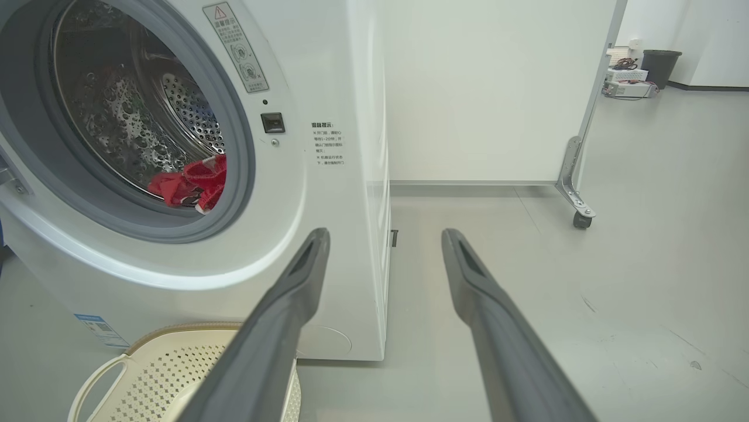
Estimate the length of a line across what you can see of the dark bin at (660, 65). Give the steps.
Real size: about 23.8 cm
Opposite edges: (643, 58), (672, 71)
Size in pixels = sqrt((672 - 643)^2 + (71 - 58)^2) = 32 px
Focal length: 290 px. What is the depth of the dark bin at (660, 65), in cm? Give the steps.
Depth = focal length * real size / size in pixels = 290 * 23.8 / 32 = 215.7 cm
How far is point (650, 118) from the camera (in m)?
1.519
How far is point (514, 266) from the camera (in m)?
0.698
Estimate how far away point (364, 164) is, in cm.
29.4
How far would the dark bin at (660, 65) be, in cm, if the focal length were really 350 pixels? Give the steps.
Depth = focal length * real size / size in pixels = 350 * 23.8 / 32 = 260.3 cm
